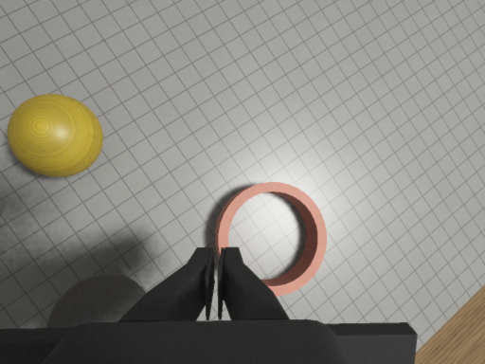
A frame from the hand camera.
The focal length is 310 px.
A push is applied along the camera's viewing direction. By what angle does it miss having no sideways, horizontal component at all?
12 deg

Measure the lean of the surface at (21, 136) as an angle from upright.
61 deg

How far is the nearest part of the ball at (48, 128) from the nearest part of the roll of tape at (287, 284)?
103mm

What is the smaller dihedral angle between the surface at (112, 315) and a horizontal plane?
35 deg

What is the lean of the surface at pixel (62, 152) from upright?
51 deg

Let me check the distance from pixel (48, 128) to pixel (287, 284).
204mm

